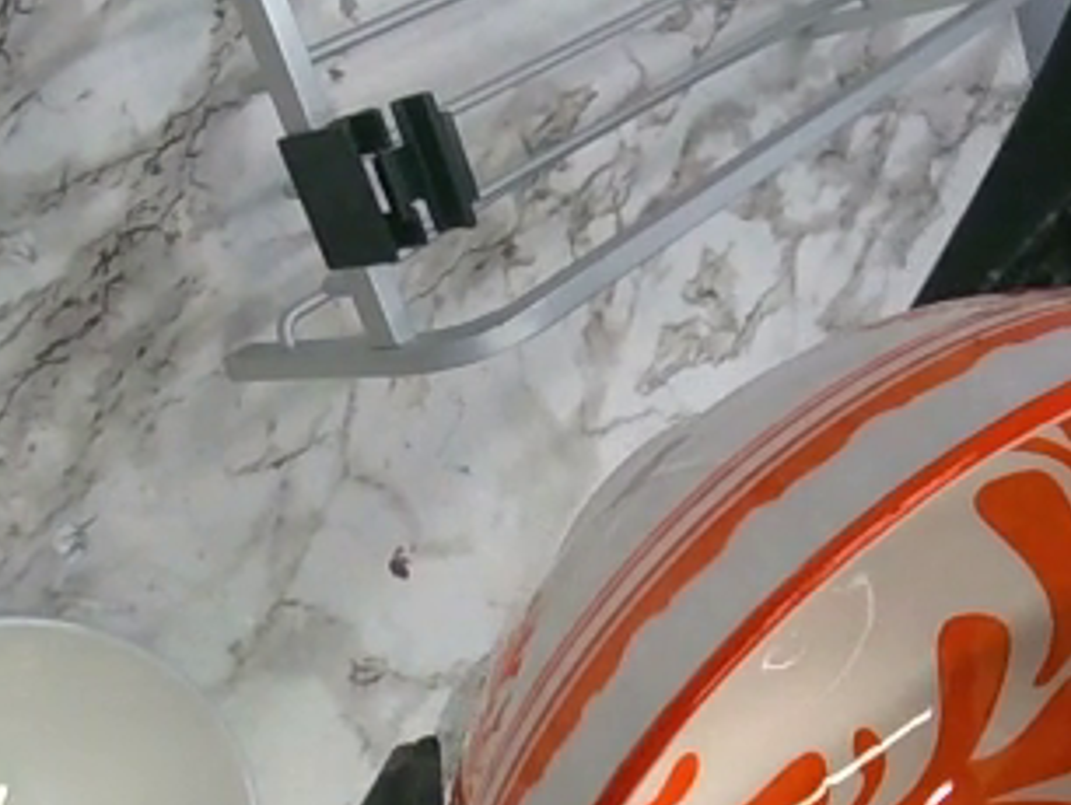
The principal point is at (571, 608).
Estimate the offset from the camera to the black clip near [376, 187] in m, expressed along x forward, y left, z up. (0.289, 0.041, 0.089)
